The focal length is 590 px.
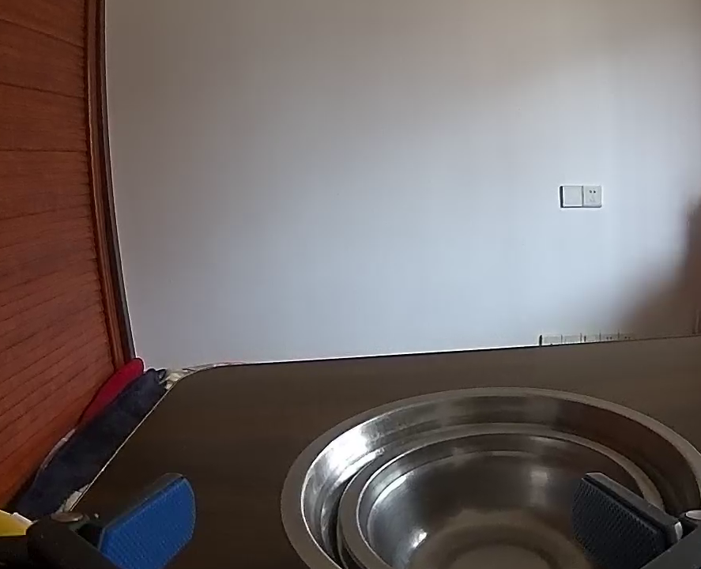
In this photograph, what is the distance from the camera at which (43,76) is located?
100.7cm

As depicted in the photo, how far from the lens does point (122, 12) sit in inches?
82.14

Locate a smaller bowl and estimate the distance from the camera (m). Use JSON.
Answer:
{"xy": [484, 506], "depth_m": 0.235}

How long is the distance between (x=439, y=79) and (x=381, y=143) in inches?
12.73

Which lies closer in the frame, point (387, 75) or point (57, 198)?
point (57, 198)

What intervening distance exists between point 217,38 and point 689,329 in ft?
7.265

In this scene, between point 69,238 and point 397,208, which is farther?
point 397,208

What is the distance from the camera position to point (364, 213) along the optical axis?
2.178 m

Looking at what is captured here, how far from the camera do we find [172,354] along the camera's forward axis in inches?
92.44

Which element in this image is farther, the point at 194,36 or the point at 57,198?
the point at 194,36

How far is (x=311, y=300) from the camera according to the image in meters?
2.259

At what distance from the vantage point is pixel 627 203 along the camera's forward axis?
207.5 centimetres

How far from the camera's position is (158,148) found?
2.186 metres

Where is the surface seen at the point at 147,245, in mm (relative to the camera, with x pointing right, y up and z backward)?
(-818, 168, -2266)

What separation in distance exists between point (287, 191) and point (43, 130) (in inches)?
48.06

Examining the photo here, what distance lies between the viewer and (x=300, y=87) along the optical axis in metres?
2.104

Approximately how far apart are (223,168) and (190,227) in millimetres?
264

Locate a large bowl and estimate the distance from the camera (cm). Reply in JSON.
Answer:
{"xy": [501, 410], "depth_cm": 24.4}

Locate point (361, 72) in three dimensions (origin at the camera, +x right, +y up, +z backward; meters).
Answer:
(0.033, 0.788, -2.075)
